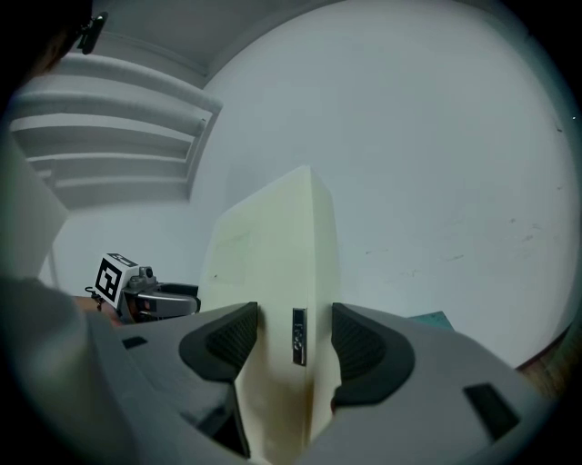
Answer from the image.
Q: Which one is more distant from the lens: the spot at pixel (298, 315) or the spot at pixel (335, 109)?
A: spot at pixel (335, 109)
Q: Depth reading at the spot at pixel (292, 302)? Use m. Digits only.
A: 0.101
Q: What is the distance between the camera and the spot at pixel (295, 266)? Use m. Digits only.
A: 0.109
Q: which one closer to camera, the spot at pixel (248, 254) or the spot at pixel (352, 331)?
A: spot at pixel (352, 331)
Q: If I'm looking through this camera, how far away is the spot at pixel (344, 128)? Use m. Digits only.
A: 0.365
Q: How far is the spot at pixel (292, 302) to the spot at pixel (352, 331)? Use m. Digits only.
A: 0.048
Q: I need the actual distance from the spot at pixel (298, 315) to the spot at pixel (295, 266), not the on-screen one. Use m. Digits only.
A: 0.038
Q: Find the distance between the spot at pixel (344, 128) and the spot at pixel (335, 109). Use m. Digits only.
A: 0.086
